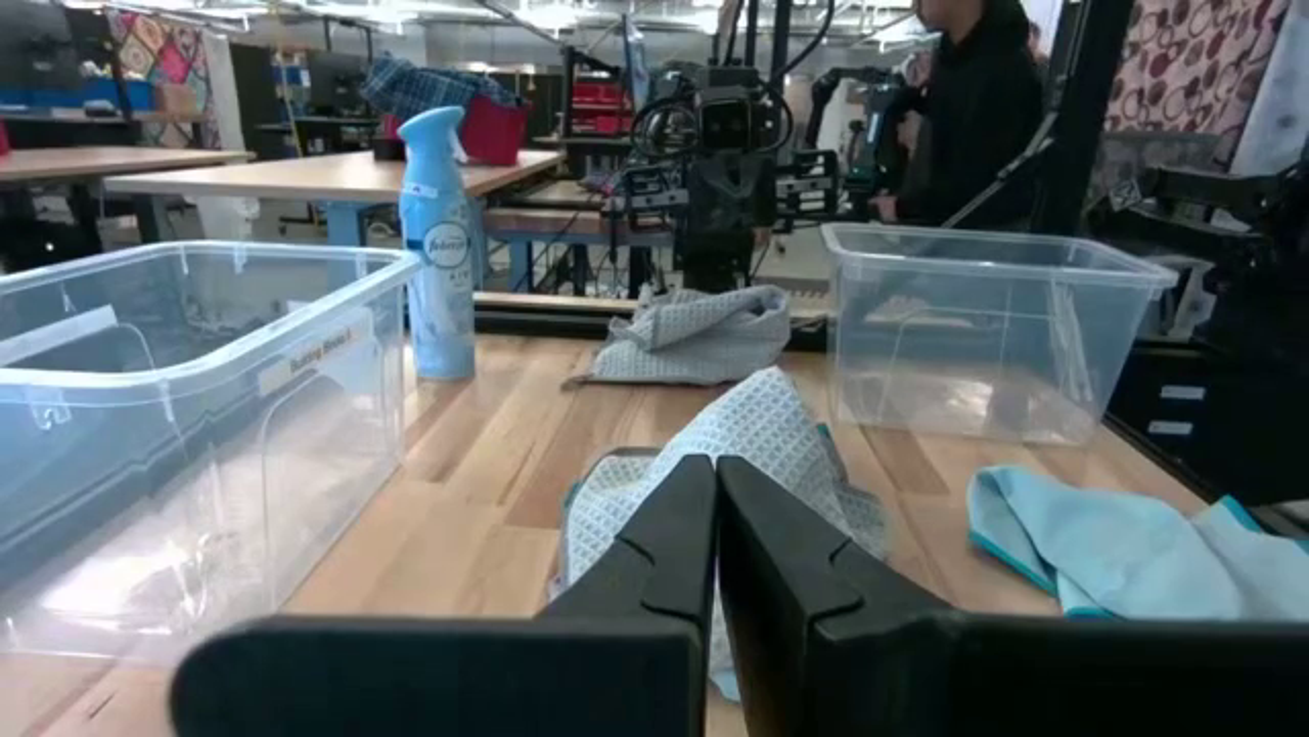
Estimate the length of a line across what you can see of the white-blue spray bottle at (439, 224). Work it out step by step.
True size ≈ 24.1 cm
Edges: (429, 110), (454, 377)
Size in pixels = √((454 − 429)² + (377 − 110)²) = 268 px
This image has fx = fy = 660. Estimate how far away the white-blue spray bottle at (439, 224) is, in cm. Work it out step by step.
Depth = focal length × true size ÷ size in pixels = 660 × 24.1 ÷ 268 = 59.4 cm
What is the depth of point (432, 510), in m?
0.429
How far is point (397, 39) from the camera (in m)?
4.087
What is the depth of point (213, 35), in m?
4.102
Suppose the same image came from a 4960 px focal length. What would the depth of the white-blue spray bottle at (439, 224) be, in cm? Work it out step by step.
Depth = focal length × true size ÷ size in pixels = 4960 × 24.1 ÷ 268 = 446.0 cm
